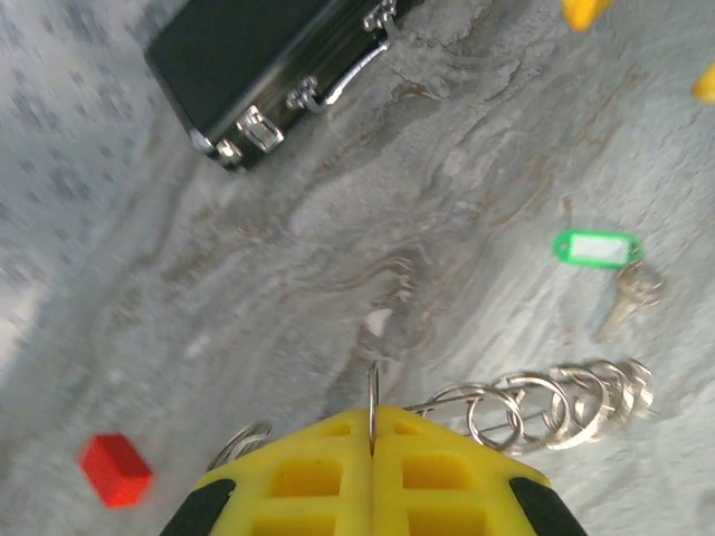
### Turning the photo upside down by flipping it top to bottom, on which side would the case at (241,67) appear, right or left?
left

### Suppose someone nudged the key at (639,284) closer to the gripper. In the camera's view, would it shift left or right?
left

